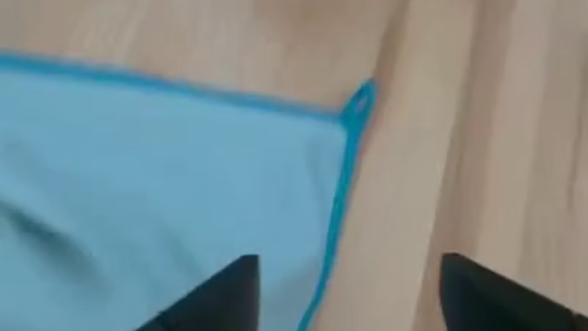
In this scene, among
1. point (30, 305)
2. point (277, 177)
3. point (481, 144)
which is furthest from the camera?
point (481, 144)

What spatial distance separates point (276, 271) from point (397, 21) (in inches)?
5.75

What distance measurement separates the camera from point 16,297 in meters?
0.185

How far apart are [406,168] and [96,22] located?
0.160m

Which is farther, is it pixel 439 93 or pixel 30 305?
pixel 439 93

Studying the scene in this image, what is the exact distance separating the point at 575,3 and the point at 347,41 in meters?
0.149

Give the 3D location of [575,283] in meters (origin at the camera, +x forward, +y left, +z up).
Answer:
(0.229, -0.141, -0.059)

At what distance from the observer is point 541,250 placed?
0.231 meters

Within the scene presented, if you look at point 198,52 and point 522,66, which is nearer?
point 198,52

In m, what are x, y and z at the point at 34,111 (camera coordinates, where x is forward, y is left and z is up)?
(0.208, 0.110, 0.023)

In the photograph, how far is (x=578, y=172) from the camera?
0.814ft

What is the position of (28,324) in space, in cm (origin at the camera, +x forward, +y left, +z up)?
(18.3, 10.2, -6.2)

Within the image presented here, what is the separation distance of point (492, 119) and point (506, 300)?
0.190m

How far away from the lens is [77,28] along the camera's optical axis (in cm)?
22.3

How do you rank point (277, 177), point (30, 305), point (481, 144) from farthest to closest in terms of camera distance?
point (481, 144) → point (277, 177) → point (30, 305)

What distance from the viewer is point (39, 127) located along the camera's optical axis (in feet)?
0.677

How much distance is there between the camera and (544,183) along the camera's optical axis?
24.3cm

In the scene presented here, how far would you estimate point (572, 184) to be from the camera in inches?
9.66

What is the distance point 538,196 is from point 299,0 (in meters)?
0.158

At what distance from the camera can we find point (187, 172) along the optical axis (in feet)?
0.694

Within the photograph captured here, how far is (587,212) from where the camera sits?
0.242 metres

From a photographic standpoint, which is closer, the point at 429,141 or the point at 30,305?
the point at 30,305

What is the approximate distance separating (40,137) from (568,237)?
253 mm
